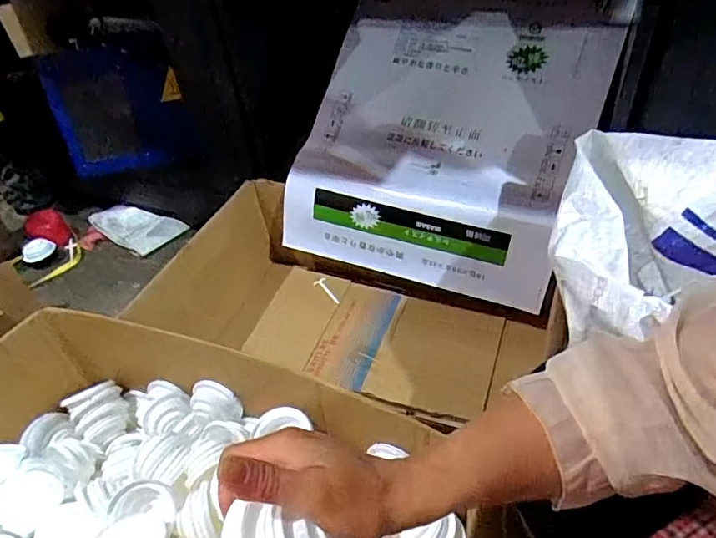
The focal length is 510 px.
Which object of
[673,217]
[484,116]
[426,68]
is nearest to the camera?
[673,217]

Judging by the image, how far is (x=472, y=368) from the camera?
100.1 cm

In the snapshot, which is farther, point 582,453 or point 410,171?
point 410,171

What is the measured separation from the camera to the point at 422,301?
112.5cm

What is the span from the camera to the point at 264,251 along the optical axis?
1.214 m

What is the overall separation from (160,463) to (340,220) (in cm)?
59.2

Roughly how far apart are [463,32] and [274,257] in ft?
2.196

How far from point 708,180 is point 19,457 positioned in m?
1.051

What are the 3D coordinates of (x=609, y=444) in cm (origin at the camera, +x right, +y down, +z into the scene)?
(15.8, 11.0, 31.8)

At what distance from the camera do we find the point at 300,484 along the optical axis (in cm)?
27.4

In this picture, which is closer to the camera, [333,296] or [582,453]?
[582,453]

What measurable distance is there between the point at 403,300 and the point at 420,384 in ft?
0.736

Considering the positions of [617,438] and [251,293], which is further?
[251,293]

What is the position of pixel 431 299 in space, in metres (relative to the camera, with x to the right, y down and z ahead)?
(0.165, 0.068, 1.133)

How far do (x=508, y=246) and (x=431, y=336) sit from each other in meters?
0.246

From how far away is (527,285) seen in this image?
0.996m

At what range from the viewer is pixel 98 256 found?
1386 mm

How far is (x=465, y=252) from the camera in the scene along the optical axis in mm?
1011

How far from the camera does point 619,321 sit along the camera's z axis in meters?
0.586

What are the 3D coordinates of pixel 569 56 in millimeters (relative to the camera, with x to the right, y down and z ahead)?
(455, -457, 1087)

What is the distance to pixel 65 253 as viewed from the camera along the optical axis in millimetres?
1428

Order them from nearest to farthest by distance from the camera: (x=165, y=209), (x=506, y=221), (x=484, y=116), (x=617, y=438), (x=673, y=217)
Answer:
(x=617, y=438), (x=673, y=217), (x=506, y=221), (x=484, y=116), (x=165, y=209)

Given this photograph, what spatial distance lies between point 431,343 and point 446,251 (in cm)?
19.3
